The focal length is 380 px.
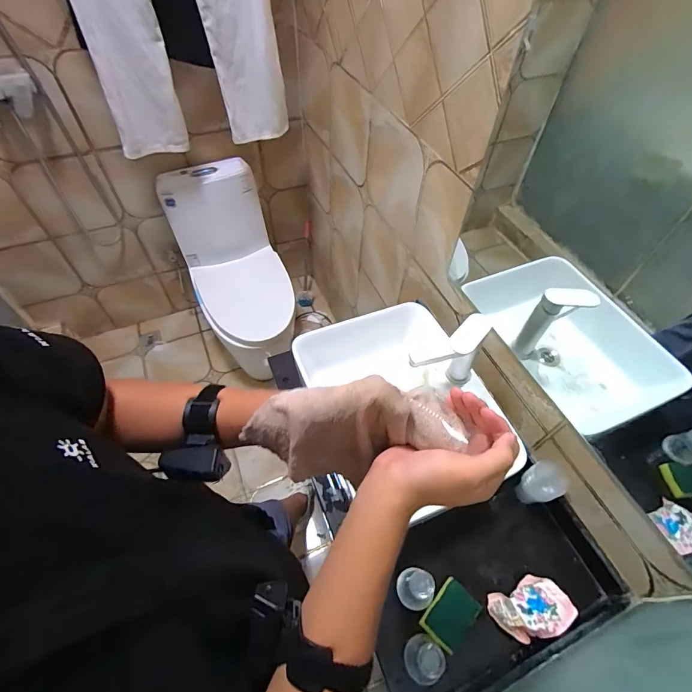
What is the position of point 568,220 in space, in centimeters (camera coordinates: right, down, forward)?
(134.5, -75.9, 231.2)

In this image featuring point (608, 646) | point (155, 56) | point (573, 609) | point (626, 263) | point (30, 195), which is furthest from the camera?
point (626, 263)

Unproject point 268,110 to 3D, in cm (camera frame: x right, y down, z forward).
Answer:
(-25.6, -78.3, 127.1)

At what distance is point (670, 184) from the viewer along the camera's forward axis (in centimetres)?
188.0

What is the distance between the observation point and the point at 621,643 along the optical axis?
57.1 cm

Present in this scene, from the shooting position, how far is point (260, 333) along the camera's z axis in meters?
1.903

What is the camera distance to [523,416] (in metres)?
0.847

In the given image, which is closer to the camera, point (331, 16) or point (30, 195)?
point (331, 16)

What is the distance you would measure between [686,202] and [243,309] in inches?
85.74

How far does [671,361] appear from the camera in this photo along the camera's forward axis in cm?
90.8

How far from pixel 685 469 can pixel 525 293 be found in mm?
565

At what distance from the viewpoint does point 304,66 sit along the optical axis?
51.12 inches

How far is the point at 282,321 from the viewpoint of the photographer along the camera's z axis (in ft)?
6.251

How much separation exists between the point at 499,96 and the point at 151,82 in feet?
3.186

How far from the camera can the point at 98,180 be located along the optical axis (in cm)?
141.9

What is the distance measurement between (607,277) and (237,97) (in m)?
2.045

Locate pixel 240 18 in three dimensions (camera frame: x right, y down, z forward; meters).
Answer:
(-0.287, -0.892, 1.044)

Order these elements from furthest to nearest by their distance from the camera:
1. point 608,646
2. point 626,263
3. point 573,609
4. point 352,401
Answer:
1. point 626,263
2. point 573,609
3. point 608,646
4. point 352,401

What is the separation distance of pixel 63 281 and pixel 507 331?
1791mm

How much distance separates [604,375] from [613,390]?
0.042m

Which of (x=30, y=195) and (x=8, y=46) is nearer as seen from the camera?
(x=8, y=46)

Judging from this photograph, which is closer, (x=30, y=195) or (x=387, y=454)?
(x=387, y=454)

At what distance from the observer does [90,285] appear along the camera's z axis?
5.558 feet
